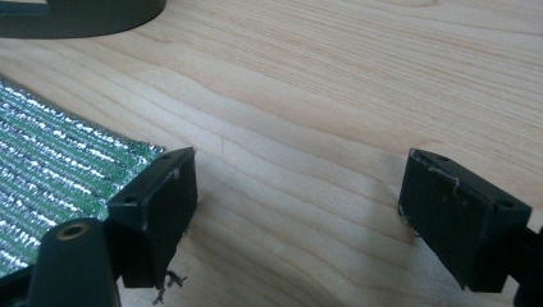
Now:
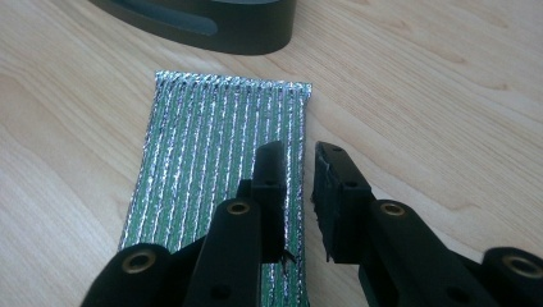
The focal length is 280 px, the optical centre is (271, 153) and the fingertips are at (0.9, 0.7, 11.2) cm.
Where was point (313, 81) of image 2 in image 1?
[195, 44]
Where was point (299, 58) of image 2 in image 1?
[175, 24]
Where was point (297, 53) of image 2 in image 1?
[174, 19]
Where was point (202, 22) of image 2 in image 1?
[38, 4]
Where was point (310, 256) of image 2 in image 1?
[204, 273]
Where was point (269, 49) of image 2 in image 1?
[136, 22]
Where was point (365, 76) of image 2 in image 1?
[261, 25]
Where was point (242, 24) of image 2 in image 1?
out of view
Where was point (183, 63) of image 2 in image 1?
[24, 59]
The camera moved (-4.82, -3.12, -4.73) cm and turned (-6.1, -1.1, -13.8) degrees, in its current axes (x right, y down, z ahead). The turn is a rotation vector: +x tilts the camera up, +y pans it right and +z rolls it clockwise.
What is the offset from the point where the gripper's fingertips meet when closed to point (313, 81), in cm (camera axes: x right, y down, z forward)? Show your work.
Match in image 1: (195, 44)
Lens distortion: small
Corrected for the turn = (195, 44) rotated by (6.1, 1.1, 13.8) degrees = (230, -7)
Shift in y = -7 - 81 = -88 px
Pixels from centre = -7 - 153 = -160 px
Depth = (focal length * move down - pixels from centre * move ahead) / shift = (280 * (-3.12) - (-160) * (-4.73)) / (-88) = (-873.6 - 756.8) / (-88) = -1630.4 / (-88) = 18.5 cm
Right of the camera = (x - centre x) * depth / focal length = (313 - 271) * 18.5 / 280 = 2.8 cm
Down from the camera = (y - centre y) * depth / focal length = (81 - 153) * 18.5 / 280 = -4.8 cm
Offset = (right, down, depth) - fingertips = (2.8, -4.8, 18.5) - (0.9, 0.7, 11.2) = (1.9, -5.5, 7.3) cm
Between the fingers? no
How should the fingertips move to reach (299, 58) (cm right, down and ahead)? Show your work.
Match in image 1: (175, 24)
Lens distortion: small
Corrected for the turn = (175, 24) rotated by (6.1, 1.1, 13.8) degrees = (214, -33)
Shift in y = -33 - 58 = -91 px
Pixels from centre = -33 - 153 = -186 px
Depth = (focal length * move down - pixels from centre * move ahead) / shift = (280 * (-3.12) - (-186) * (-4.73)) / (-91) = (-873.6 - 879.78) / (-91) = -1753.38 / (-91) = 19.3 cm
Right of the camera = (x - centre x) * depth / focal length = (299 - 271) * 19.3 / 280 = 1.9 cm
Down from the camera = (y - centre y) * depth / focal length = (58 - 153) * 19.3 / 280 = -6.5 cm
Offset = (right, down, depth) - fingertips = (1.9, -6.5, 19.3) - (0.9, 0.7, 11.2) = (1.0, -7.2, 8.1) cm
Between the fingers? no
